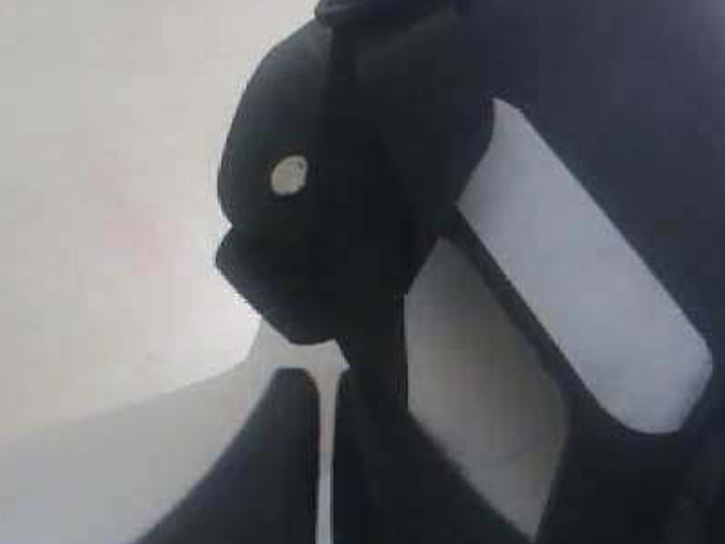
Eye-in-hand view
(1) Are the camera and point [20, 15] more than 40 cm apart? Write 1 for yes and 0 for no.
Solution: 1
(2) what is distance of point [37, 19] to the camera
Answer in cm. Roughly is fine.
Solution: In this image, the depth of point [37, 19] is roughly 58 cm.
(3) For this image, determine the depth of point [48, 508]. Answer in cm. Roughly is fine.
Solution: Looking through the camera, point [48, 508] is about 41 cm away.
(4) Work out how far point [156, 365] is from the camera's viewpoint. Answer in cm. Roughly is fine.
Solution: Relative to the camera, point [156, 365] sits at a depth of 51 cm.
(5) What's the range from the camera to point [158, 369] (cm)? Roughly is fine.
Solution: The z-distance from the camera to point [158, 369] is 51 cm.
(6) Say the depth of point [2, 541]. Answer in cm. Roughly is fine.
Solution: In camera coordinates, point [2, 541] has a depth of 38 cm.
